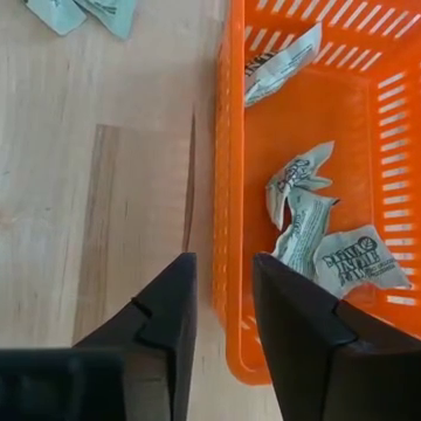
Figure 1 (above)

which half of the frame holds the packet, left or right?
Right.
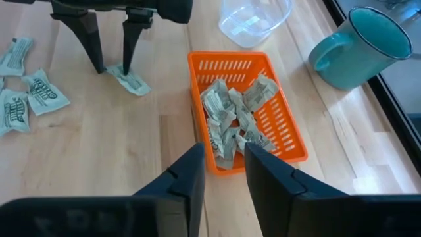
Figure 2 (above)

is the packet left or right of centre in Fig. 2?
Left.
